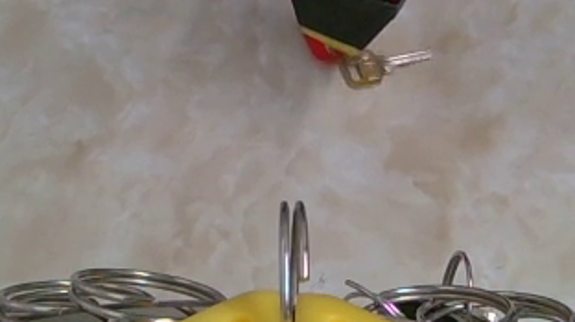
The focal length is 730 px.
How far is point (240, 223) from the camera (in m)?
0.351
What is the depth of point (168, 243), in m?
0.348
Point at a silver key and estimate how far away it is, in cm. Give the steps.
Location: (362, 70)
Endpoints: (343, 75), (431, 53)
Span in the image = √((431 − 343)² + (75 − 53)²) = 91 px
Actual span ≈ 5.3 cm
Distance = focal length × actual span ÷ span in the image = 730 × 5.3 ÷ 91 = 42.5 cm
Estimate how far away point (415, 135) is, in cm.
37.8
